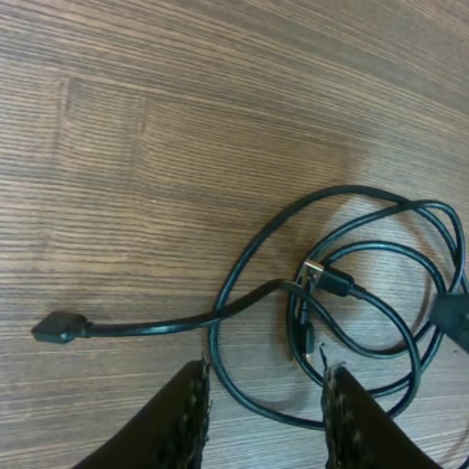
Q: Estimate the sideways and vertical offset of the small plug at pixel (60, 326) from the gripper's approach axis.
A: left: 3.8 inches, down: 2.0 inches
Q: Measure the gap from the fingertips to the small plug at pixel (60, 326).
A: 5.5 inches
